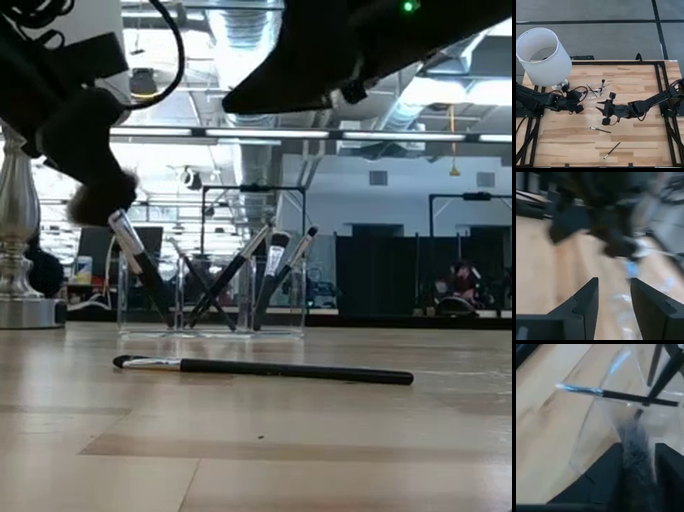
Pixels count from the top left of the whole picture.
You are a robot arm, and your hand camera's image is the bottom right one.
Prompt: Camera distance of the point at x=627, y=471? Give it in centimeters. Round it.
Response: 9 centimeters

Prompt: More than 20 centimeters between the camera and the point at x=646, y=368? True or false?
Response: true

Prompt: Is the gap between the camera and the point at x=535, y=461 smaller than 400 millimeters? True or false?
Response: true

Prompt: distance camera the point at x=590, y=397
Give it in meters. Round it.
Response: 0.32 meters

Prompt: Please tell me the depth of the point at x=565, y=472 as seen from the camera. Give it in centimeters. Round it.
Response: 28 centimeters

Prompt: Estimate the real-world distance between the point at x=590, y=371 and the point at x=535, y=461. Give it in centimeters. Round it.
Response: 14 centimeters

